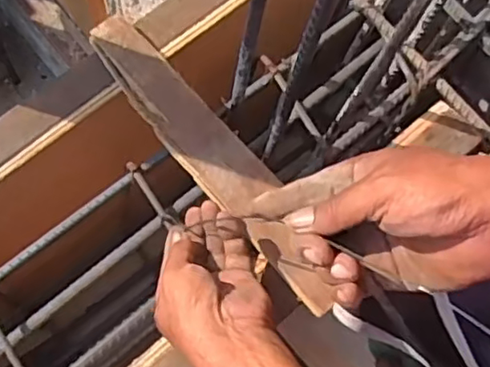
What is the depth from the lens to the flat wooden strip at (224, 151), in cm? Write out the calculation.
Edge pixels: (93, 28), (332, 296)
True size parallel to the image plane ≈ 32.4 cm
Apparent size = sqrt((332 - 93)^2 + (296 - 28)^2) = 359 px
Focal length ≈ 610 px
Distance from the camera = focal length * true size / apparent size = 610 * 32.4 / 359 = 55.1 cm
